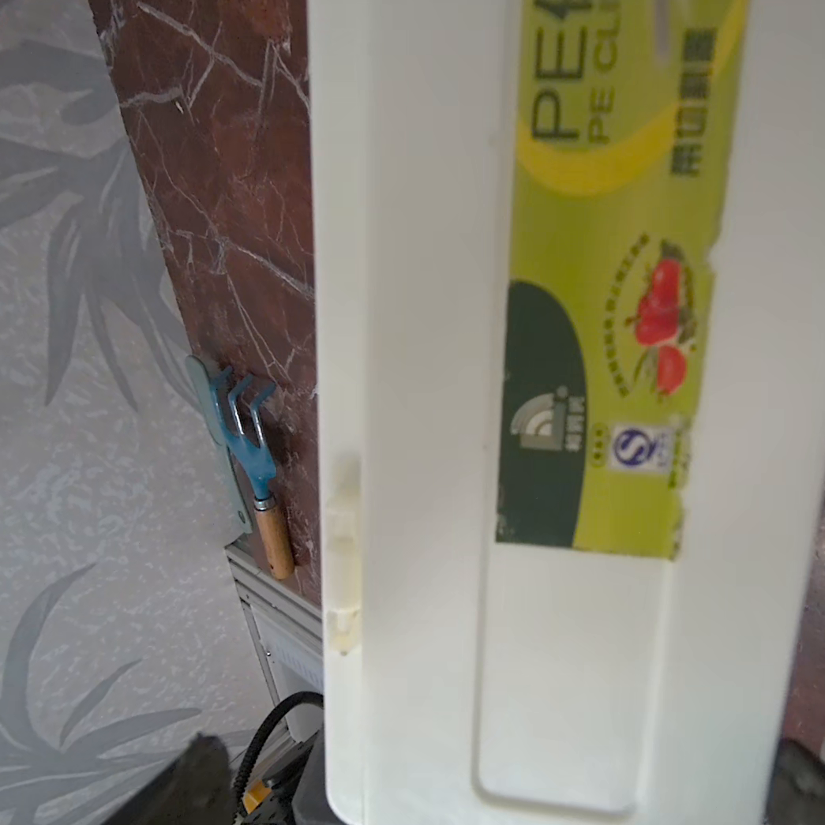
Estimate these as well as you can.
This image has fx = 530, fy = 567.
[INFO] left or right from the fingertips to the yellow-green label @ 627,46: right
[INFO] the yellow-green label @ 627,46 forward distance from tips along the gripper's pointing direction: 19 mm
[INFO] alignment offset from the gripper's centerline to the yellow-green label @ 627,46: right 12 mm; up 101 mm
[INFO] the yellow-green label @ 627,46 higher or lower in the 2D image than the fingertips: higher
